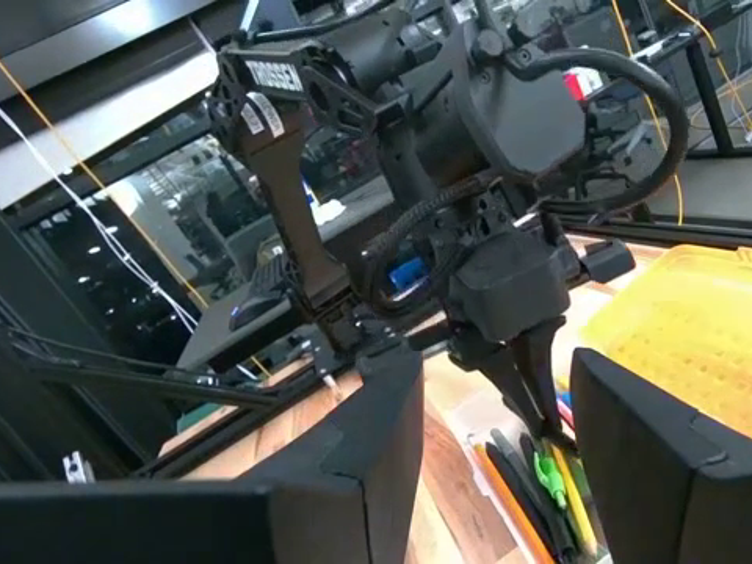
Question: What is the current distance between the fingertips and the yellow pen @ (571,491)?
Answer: 24.3 centimetres

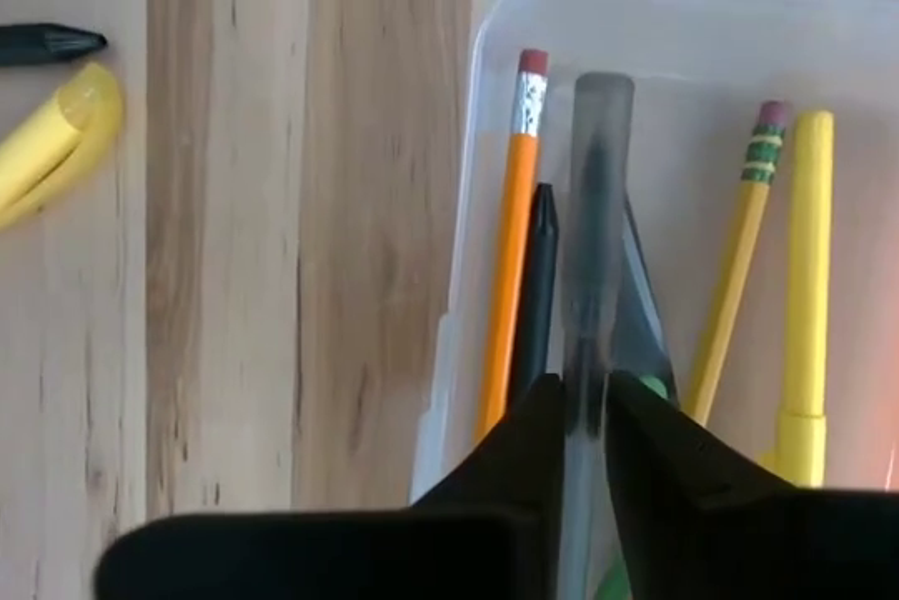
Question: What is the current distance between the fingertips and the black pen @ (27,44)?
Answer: 16.7 centimetres

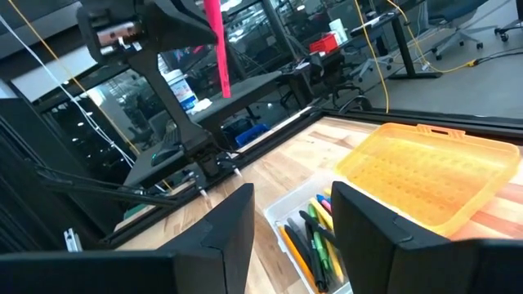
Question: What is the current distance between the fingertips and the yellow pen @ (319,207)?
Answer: 30.9 centimetres

